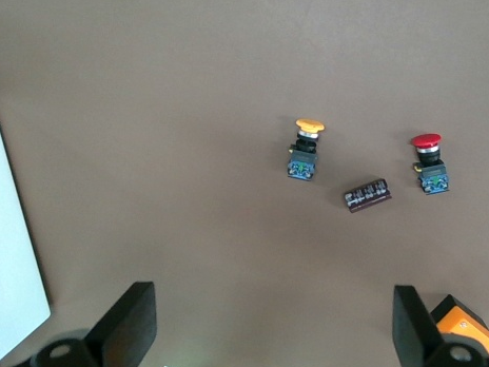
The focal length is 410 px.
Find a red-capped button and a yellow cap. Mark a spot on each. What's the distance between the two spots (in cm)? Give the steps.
Red-capped button: at (427, 140), depth ~ 54.5 cm
Yellow cap: at (308, 124), depth ~ 54.6 cm
Gap in the image plane ~ 16.1 cm
Depth gap = 54.6 - 54.5 = 0.1 cm
Total distance = sqrt(gap in the image plane**2 + depth gap**2) = sqrt(16.1**2 + 0.1**2) = 16.1 cm
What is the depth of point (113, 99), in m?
0.583
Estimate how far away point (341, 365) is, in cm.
64.4
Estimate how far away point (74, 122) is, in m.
0.593
